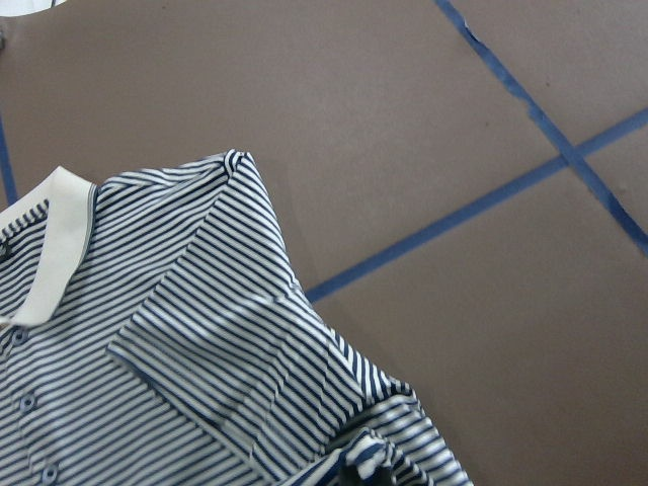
Q: How long would a straight line from the surface at (515, 353) to the surface at (357, 164) be (cm)? Answer in JSON.
A: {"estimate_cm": 17}
Q: Identify whichever of the surface at (250, 143) and the folded sleeve seen at (203, 344) lies farther from the camera. Answer in JSON.
A: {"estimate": "surface at (250, 143)"}
Q: Is the surface at (515, 353) or the surface at (369, 57) the nearer one? Answer in JSON.
A: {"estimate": "surface at (515, 353)"}
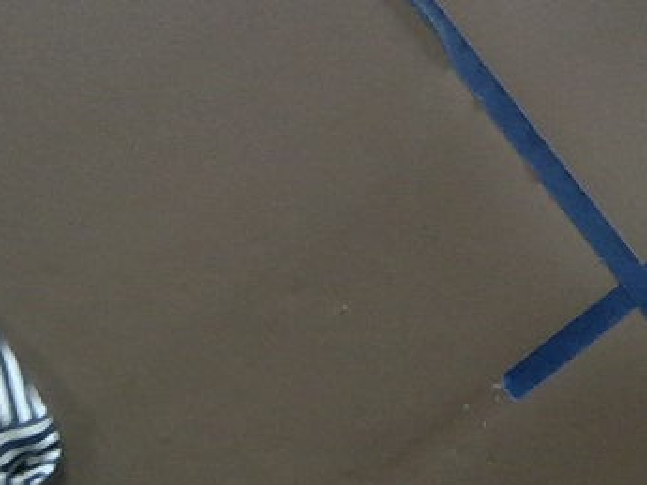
Q: How long would a straight line from the surface at (220, 236) to the surface at (150, 369) be (cm)? Answer in JSON.
A: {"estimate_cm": 5}
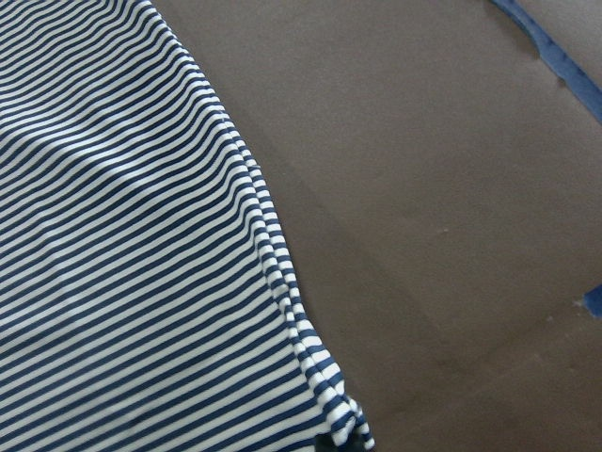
Q: How long would a straight line from the surface at (67, 272) to the shirt seen at (123, 265) be (cm)? Answer in JSON.
A: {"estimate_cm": 3}
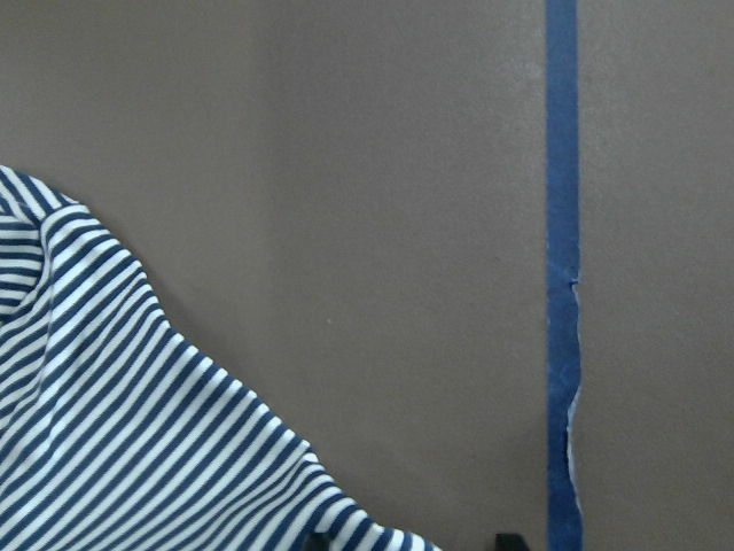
Q: How long would a straight line from the sleeve seen at (116, 436) to the surface at (602, 108) be (cm)? Answer in JSON.
A: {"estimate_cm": 20}
